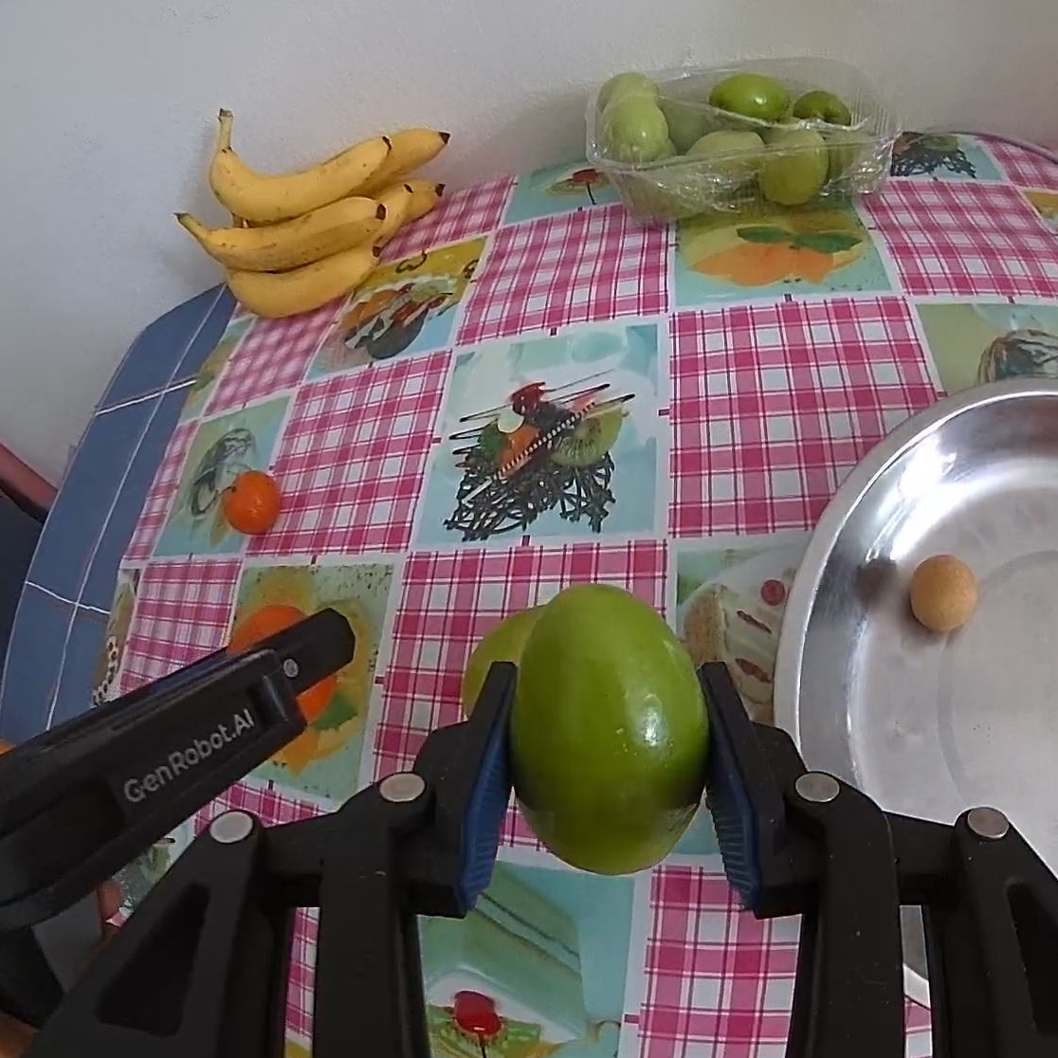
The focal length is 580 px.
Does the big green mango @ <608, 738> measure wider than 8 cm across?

No

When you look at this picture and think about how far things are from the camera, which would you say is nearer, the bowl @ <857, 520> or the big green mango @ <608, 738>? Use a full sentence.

Between the bowl @ <857, 520> and the big green mango @ <608, 738>, the one closer to the camera is the big green mango.

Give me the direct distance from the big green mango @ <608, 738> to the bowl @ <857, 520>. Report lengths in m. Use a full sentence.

The estimated distance from the bowl @ <857, 520> to the big green mango @ <608, 738> is 0.132 m.

